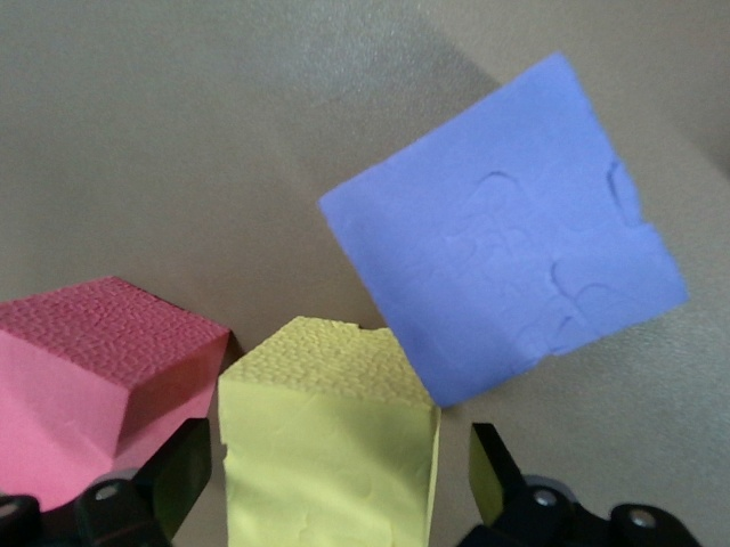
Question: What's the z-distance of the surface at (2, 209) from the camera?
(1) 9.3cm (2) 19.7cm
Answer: (2) 19.7cm

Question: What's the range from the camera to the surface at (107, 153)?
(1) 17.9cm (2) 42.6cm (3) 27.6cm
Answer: (1) 17.9cm

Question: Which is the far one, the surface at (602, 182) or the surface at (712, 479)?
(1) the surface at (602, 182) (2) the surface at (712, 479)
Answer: (2) the surface at (712, 479)

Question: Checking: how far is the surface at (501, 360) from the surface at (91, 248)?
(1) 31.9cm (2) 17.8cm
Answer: (2) 17.8cm

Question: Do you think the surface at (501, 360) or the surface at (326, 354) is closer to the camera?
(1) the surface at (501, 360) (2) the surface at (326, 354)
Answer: (1) the surface at (501, 360)

